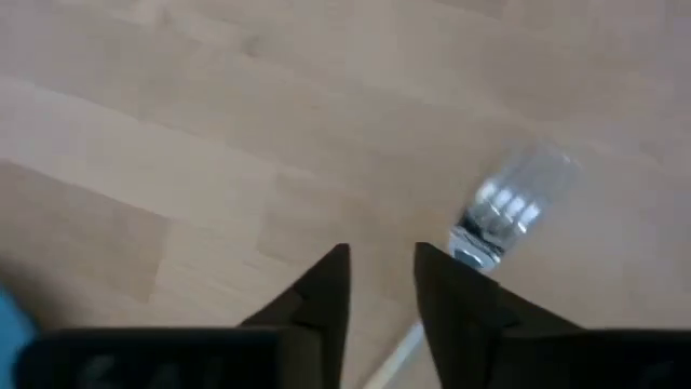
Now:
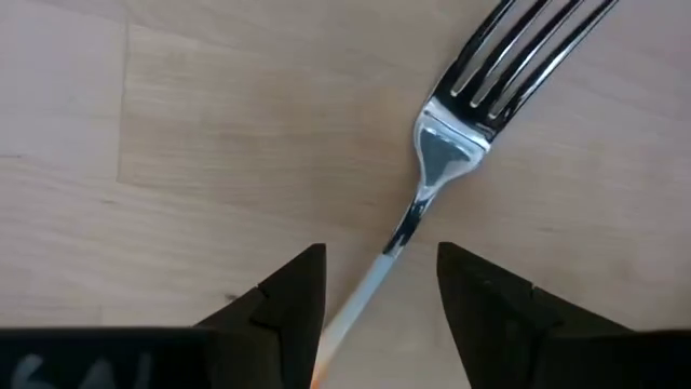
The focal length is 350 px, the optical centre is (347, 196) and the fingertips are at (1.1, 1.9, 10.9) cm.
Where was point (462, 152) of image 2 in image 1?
[478, 262]
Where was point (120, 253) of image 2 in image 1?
[250, 298]
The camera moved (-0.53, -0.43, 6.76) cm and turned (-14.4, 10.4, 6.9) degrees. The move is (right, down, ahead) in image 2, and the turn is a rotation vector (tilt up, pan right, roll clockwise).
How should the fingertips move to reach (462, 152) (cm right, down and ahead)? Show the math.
In image 1: (478, 262)
Lens distortion: small
With the camera's turn undone = (478, 262) rotated by (14.4, -10.4, -6.9) degrees = (410, 161)
Shift in x = 410 - 462 = -52 px
Pixels from centre = 410 - 347 = 63 px
Depth = (focal length × move right - pixels from centre × move ahead) / shift = (350 × (-0.53) - 63 × 6.76) / (-52) = (-185.5 - 425.88) / (-52) = -611.38 / (-52) = 11.8 cm
Right of the camera = (x - centre x) × depth / focal length = (462 - 347) × 11.8 / 350 = 3.9 cm
Down from the camera = (y - centre y) × depth / focal length = (152 - 196) × 11.8 / 350 = -1.5 cm
Offset = (right, down, depth) - fingertips = (3.9, -1.5, 11.8) - (1.1, 1.9, 10.9) = (2.8, -3.4, 0.9) cm
Between the fingers? no
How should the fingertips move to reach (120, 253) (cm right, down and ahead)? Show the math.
In image 1: (250, 298)
Lens distortion: small
With the camera's turn undone = (250, 298) rotated by (14.4, -10.4, -6.9) degrees = (192, 226)
Shift in x = 192 - 120 = 72 px
Pixels from centre = 192 - 347 = -155 px
Depth = (focal length × move right - pixels from centre × move ahead) / shift = (350 × (-0.53) - (-155) × 6.76) / 72 = (-185.5 - (-1047.8)) / 72 = 862.3 / 72 = 12.0 cm
Right of the camera = (x - centre x) × depth / focal length = (120 - 347) × 12.0 / 350 = -7.8 cm
Down from the camera = (y - centre y) × depth / focal length = (253 - 196) × 12.0 / 350 = 2.0 cm
Offset = (right, down, depth) - fingertips = (-7.8, 2.0, 12.0) - (1.1, 1.9, 10.9) = (-8.9, 0.1, 1.1) cm
Between the fingers? no
